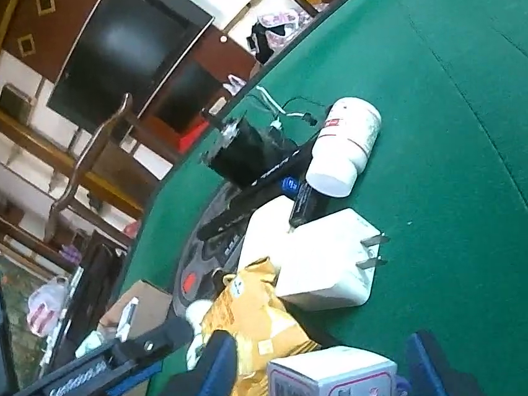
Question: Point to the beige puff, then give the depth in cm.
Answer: No beige puff in this image

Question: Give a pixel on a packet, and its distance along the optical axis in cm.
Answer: (259, 327), 17 cm

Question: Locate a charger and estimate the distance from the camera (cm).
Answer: (331, 265), 17 cm

